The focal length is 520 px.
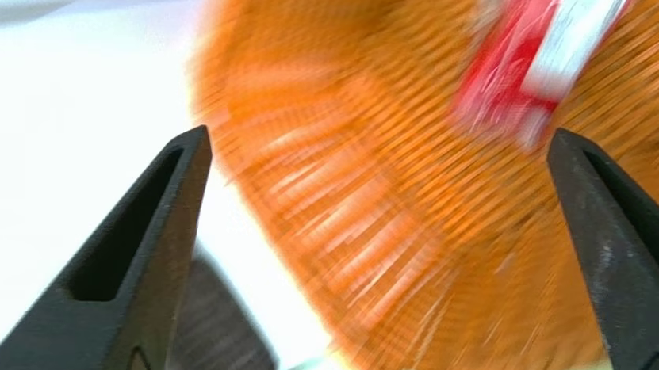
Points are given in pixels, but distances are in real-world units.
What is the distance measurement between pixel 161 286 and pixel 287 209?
0.617ft

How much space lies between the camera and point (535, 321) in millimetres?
188

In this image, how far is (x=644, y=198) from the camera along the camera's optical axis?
92mm

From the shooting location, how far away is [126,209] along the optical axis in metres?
0.090

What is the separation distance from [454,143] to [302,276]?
0.342 feet

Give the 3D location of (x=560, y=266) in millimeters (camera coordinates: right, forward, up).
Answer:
(89, 199, -32)

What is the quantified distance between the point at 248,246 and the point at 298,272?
22.5cm

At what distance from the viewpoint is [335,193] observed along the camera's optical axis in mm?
282

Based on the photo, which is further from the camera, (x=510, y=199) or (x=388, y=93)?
(x=388, y=93)

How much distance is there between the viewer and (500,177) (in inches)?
10.04

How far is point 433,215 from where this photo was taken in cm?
28.4

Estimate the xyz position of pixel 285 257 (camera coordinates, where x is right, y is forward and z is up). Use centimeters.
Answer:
(-2.3, 26.6, -3.7)

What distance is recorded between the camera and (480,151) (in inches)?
10.21

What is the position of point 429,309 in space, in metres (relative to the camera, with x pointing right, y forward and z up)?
(0.049, 0.256, -0.062)

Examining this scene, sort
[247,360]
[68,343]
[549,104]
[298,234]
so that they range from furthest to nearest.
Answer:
[247,360] > [298,234] > [549,104] > [68,343]

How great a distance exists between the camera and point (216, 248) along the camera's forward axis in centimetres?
51.9

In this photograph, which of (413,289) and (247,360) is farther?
(247,360)

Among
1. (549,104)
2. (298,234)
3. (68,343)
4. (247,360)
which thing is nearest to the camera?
(68,343)

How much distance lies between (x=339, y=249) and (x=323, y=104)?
0.282 ft

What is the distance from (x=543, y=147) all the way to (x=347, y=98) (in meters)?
0.115

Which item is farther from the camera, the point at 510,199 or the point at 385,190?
the point at 385,190

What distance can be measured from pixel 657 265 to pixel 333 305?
19.3cm

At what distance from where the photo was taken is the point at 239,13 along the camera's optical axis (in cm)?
24.1
